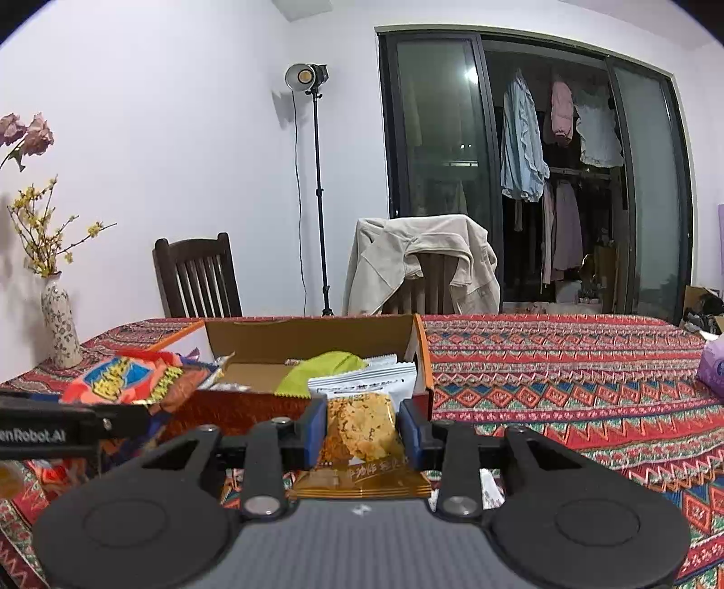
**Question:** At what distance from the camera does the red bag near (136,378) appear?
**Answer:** ~17.9 cm.

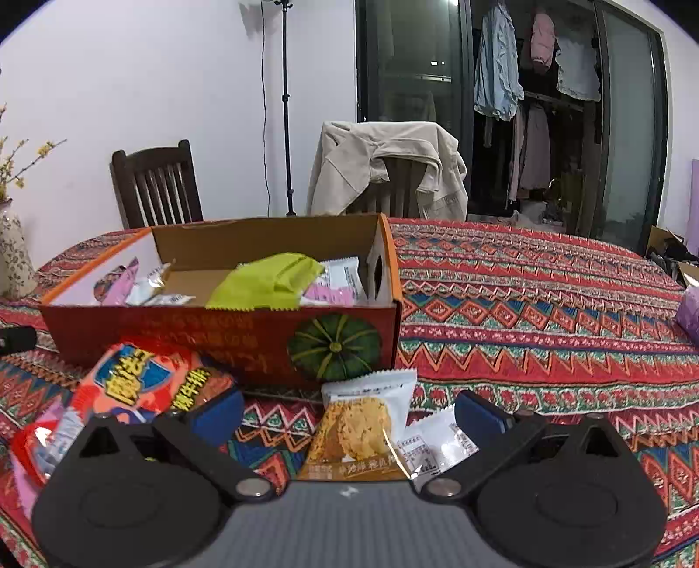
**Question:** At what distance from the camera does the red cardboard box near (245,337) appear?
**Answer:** ~19.7 cm.

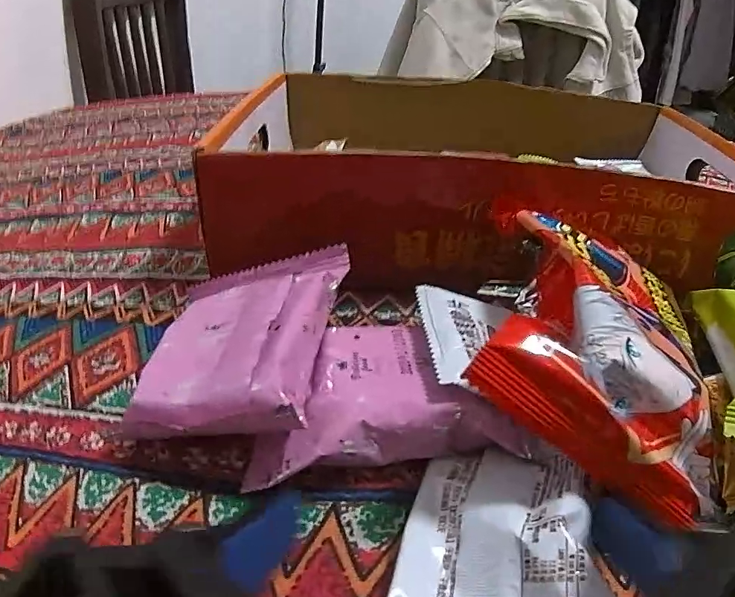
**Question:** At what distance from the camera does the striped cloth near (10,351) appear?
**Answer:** ~22.7 cm.

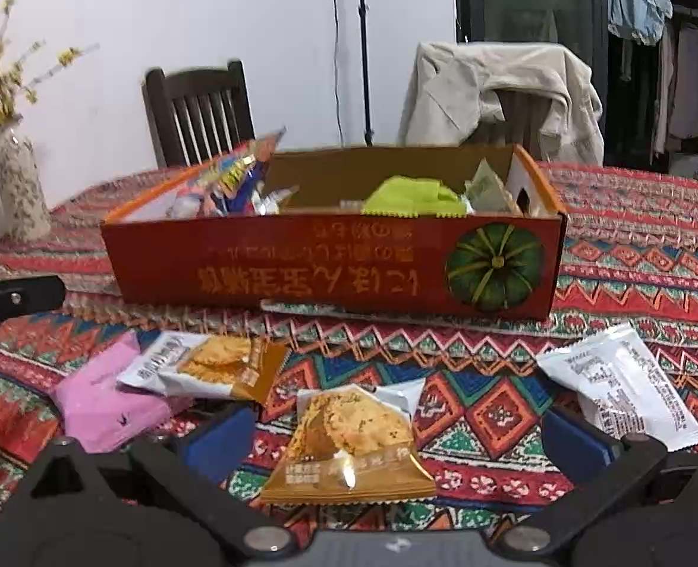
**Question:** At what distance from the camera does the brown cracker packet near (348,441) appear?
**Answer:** ~14.3 cm.

